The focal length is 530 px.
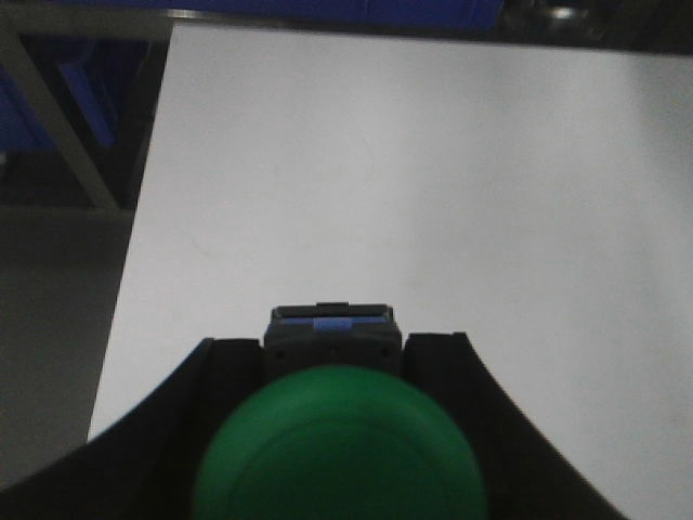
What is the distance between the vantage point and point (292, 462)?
7.5 cm

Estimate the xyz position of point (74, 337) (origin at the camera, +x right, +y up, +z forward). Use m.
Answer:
(-0.540, -0.211, 1.125)

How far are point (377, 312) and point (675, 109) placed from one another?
435 millimetres

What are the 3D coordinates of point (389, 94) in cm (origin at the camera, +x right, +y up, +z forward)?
(4.6, 11.6, 44.0)

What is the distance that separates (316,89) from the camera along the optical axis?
0.439m

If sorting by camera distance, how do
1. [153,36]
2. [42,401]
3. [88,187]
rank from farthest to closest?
[42,401]
[88,187]
[153,36]

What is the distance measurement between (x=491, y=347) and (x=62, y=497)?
31.8cm

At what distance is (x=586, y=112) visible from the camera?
0.441m

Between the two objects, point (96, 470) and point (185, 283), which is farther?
point (185, 283)

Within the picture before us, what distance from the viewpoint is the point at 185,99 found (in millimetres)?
429

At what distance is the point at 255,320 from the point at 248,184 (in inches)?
4.10

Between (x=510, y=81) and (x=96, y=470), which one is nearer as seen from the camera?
(x=96, y=470)

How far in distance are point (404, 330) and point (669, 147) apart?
10.59 inches

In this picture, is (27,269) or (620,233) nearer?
(620,233)

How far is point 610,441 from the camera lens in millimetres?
327

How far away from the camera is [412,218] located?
1.283ft

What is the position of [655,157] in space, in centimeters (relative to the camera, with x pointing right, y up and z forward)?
(25.3, 6.2, 42.4)

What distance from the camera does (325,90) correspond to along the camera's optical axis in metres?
0.439

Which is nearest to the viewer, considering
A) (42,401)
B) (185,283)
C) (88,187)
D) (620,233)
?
(185,283)

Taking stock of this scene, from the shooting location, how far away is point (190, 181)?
15.61 inches

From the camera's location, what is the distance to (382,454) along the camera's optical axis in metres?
0.076

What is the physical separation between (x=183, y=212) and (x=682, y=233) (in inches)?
14.31

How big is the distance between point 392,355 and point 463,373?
1.8 cm
